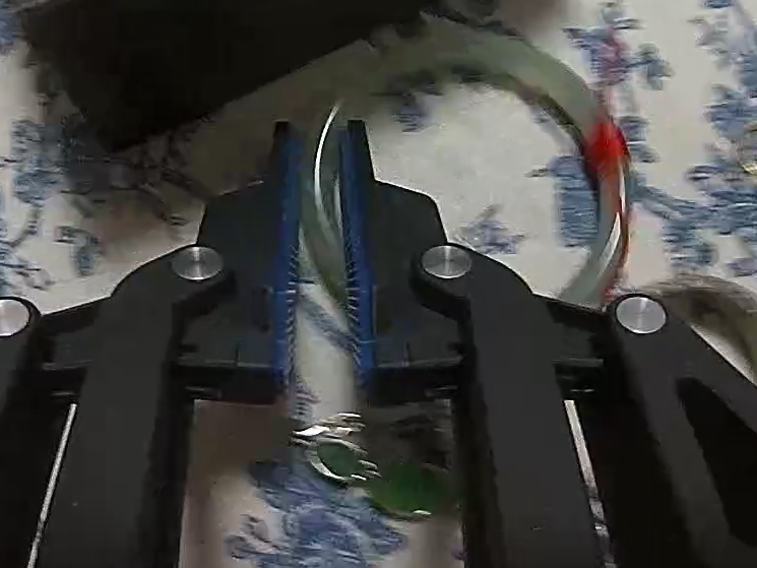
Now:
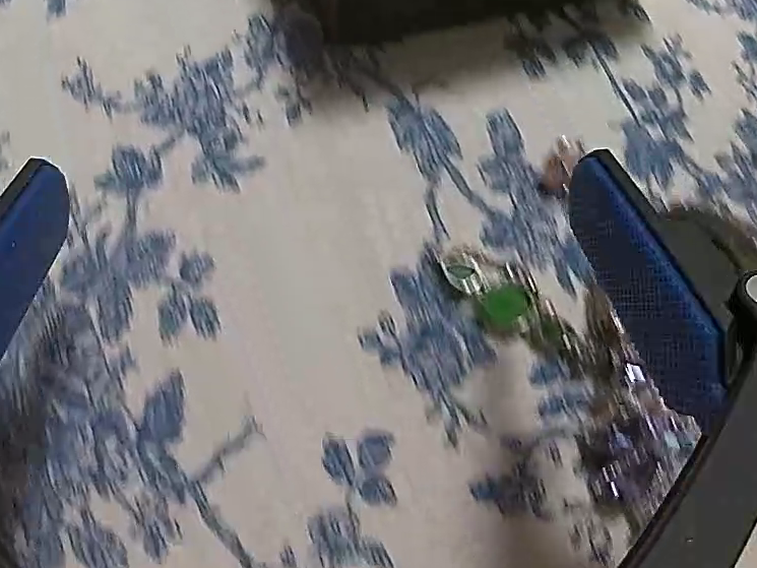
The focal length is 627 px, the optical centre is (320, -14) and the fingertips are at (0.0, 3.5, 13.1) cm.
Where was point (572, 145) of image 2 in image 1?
[472, 223]
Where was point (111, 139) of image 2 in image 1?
out of view
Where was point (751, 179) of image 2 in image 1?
[741, 192]
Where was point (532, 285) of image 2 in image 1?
[439, 446]
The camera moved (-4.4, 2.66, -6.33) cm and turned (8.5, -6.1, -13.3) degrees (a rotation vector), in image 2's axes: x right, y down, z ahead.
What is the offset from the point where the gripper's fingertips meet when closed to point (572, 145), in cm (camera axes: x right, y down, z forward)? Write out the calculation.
In image 1: (472, 223)
Lens distortion: large, but it has little effect on this depth
Corrected for the turn = (472, 223) rotated by (-8.5, 6.1, 13.3) degrees = (482, 386)
Parallax in y = 386 − 145 = 241 px
Pixels from centre = 386 − (-14) = 400 px
Depth = (focal length × move down − pixels from centre × move ahead) ÷ parallax = (627 × 2.66 − 400 × (-6.33)) ÷ 241 = (1667.82 − (-2532)) ÷ 241 = 4199.82 ÷ 241 = 17.4 cm
Right of the camera ≈ 7.6 cm
Down from the camera ≈ 4.8 cm
From the fingertips = (right, down, depth) − fingertips = (7.6, 4.8, 17.4) − (0.0, 3.5, 13.1) = (7.6, 1.3, 4.3) cm
Between the fingers? no
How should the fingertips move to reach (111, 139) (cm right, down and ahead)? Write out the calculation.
In image 1: out of view, so can't triangulate
Depth by eye ≈ 16.2 cm
Right of the camera ≈ -5.8 cm
Down from the camera ≈ 4.2 cm
From the fingertips = (right, down, depth) − fingertips = (-5.8, 4.2, 16.2) − (0.0, 3.5, 13.1) = (-5.8, 0.7, 3.1) cm
Between the fingers? no
